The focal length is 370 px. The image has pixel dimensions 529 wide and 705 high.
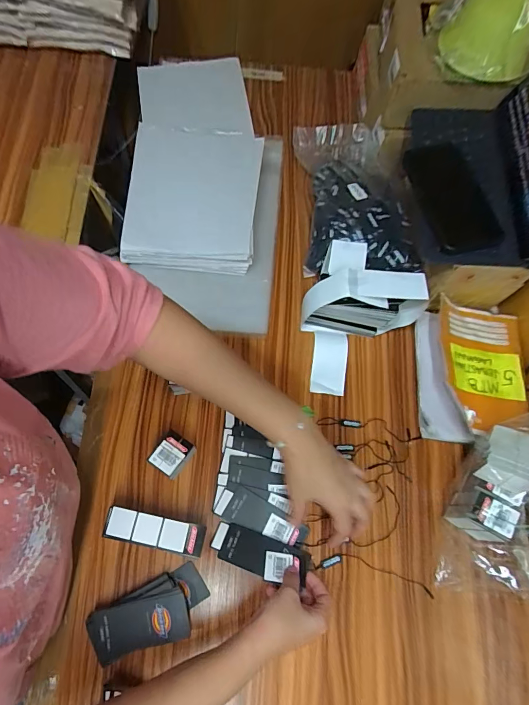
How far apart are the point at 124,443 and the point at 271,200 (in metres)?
0.507

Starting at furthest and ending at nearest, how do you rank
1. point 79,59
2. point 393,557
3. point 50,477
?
point 79,59, point 393,557, point 50,477

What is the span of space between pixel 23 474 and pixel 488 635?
21.65 inches

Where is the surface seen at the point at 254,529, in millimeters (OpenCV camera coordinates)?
(-16, 238, 444)

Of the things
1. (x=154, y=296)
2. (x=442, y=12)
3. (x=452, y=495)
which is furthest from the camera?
(x=442, y=12)

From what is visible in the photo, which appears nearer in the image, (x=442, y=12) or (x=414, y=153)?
(x=414, y=153)

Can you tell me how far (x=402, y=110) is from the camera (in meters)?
0.705

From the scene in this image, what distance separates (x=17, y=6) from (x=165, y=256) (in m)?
0.606

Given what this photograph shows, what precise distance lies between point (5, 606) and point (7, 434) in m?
0.121

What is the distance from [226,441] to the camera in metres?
0.498

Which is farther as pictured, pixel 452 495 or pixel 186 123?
pixel 186 123

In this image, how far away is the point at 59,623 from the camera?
345 millimetres

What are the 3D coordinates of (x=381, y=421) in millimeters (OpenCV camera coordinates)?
(160, 112, 551)

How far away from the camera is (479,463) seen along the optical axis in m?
0.471

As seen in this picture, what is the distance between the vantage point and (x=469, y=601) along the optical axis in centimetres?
44.2

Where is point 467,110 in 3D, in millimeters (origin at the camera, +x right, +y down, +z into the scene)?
(286, -337, 705)

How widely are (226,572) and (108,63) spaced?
3.189 feet

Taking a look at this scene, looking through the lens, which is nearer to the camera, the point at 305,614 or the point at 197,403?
the point at 305,614

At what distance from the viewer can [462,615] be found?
43.3 cm

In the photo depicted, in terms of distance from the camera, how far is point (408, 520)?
1.588 feet

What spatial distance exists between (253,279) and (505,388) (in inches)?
15.82

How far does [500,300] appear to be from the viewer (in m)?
0.646

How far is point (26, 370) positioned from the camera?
27.0 cm
